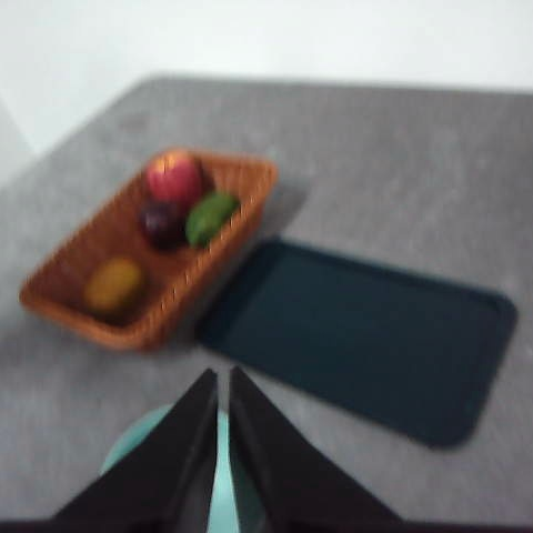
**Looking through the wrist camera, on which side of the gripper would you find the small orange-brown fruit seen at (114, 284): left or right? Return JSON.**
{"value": "left"}

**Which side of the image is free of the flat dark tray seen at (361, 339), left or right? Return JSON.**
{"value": "left"}

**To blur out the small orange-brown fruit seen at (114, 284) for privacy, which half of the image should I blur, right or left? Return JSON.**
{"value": "left"}

